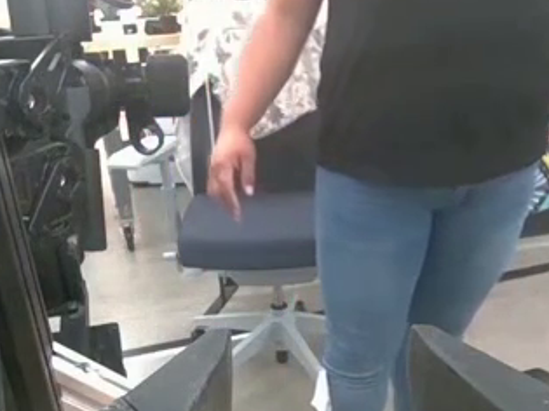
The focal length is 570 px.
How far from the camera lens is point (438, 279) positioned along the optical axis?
93.1 centimetres

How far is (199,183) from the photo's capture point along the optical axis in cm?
158.2

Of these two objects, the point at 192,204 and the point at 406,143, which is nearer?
the point at 406,143

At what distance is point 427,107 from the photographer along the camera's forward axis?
2.490 ft

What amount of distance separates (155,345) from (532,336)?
1169 millimetres

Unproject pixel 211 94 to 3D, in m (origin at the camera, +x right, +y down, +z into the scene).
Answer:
(-0.167, -0.290, 1.517)

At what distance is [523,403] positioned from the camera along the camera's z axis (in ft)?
0.234

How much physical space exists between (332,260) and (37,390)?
2.371 feet

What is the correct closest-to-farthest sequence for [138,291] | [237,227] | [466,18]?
[466,18] → [237,227] → [138,291]

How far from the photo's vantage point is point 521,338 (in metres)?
1.688

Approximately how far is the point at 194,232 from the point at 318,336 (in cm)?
55.7

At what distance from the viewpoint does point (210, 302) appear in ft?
6.673

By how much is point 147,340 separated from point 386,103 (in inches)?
52.02

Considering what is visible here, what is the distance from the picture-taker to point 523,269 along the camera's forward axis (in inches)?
83.30

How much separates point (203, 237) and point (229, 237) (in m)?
0.063

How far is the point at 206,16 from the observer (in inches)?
58.02

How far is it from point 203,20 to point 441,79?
34.91 inches

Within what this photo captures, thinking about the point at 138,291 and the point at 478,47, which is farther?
the point at 138,291

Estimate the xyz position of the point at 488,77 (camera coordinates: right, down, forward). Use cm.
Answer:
(27.6, -16.4, 74.5)

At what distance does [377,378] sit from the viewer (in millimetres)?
963

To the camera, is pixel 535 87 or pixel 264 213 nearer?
pixel 535 87

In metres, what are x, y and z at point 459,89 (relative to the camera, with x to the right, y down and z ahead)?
(0.239, -0.149, 0.748)

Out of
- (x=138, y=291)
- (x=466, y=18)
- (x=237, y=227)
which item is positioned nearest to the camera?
(x=466, y=18)
